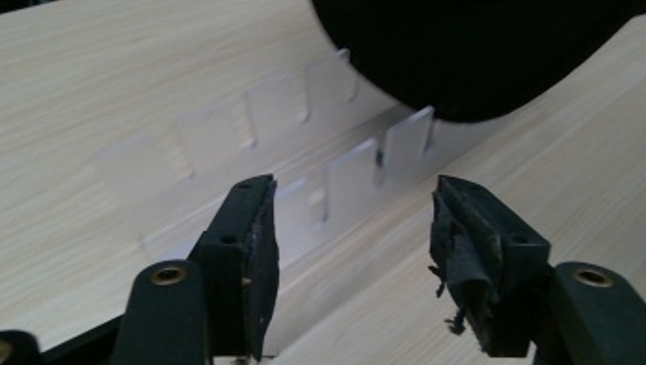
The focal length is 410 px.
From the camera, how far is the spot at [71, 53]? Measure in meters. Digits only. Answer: 0.338
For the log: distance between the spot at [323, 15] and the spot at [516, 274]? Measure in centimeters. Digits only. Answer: 19.7
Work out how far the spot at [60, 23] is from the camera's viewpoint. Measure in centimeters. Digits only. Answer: 36.6
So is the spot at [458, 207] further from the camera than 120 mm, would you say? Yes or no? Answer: No
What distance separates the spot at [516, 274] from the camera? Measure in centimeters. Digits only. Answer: 7.4
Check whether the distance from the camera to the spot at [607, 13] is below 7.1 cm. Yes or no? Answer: No
